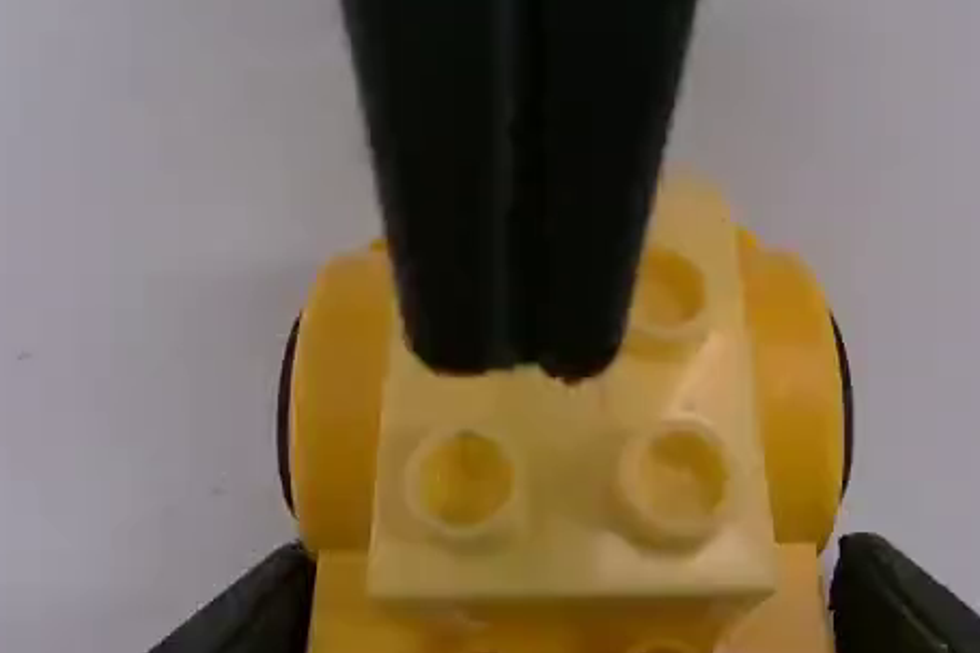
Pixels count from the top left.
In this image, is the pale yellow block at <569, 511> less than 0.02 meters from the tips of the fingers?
nope

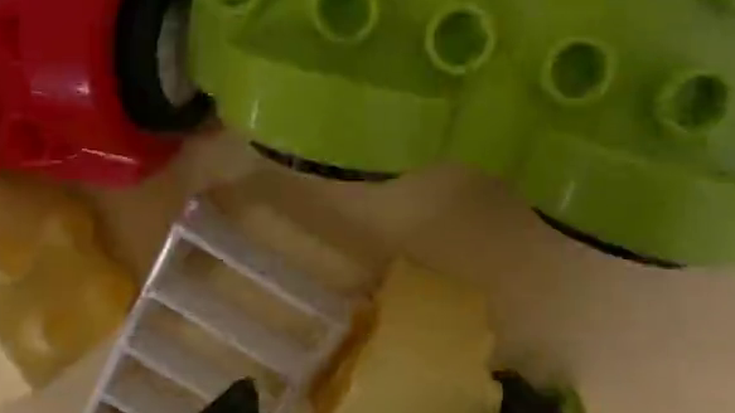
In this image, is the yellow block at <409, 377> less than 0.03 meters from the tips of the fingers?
yep

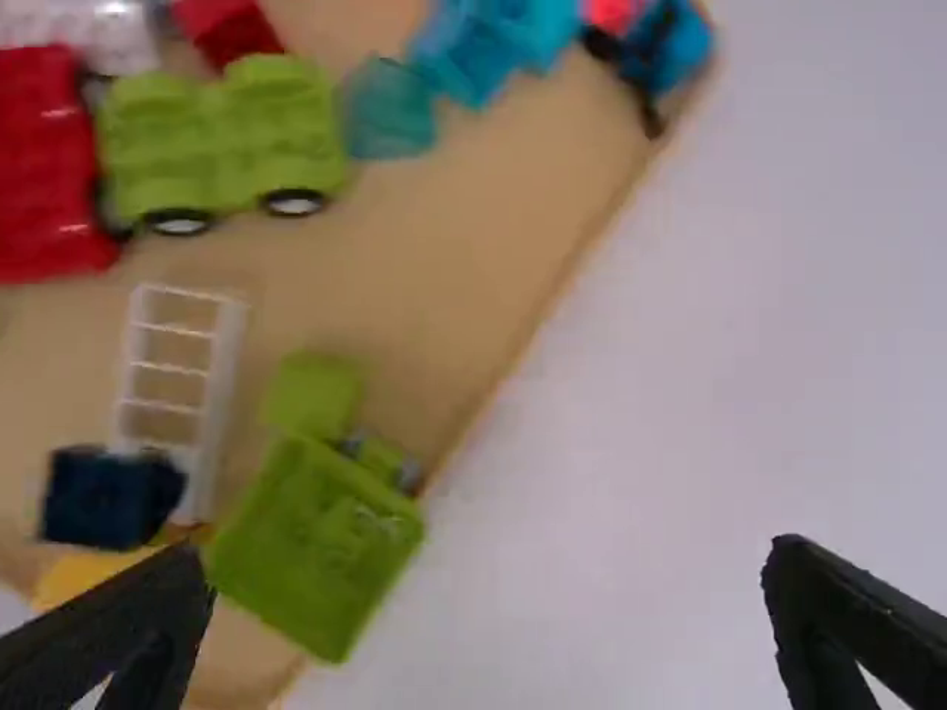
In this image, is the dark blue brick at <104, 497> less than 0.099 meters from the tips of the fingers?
nope

